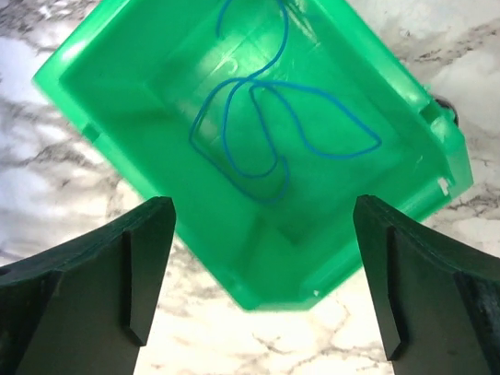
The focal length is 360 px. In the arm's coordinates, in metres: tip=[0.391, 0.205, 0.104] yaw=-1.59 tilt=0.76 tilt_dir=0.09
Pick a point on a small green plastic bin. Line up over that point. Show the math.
Small green plastic bin: at (133, 76)
Going straight down, the gripper lands at: (282, 171)
Error right in the image ≈ -0.083 m
Error up in the image ≈ 0.059 m
Image right, in the arm's axes = (cos(yaw), sin(yaw)) = (cos(-1.59), sin(-1.59)) = (-0.019, -1.000)
Image up, in the arm's axes = (-sin(yaw), cos(yaw)) = (1.000, -0.019)
Move = error right · image right + error up · image up = -0.083 · (-0.019, -1.000) + 0.059 · (1.000, -0.019) = (0.061, 0.082) m
New position = tip + move = (0.391, 0.205) + (0.061, 0.082) = (0.452, 0.287) m
Length of the move = √(0.061² + 0.082²) = 0.102 m
Lined up already (within 0.02 m)? 0.102 ≥ 0.02, so no
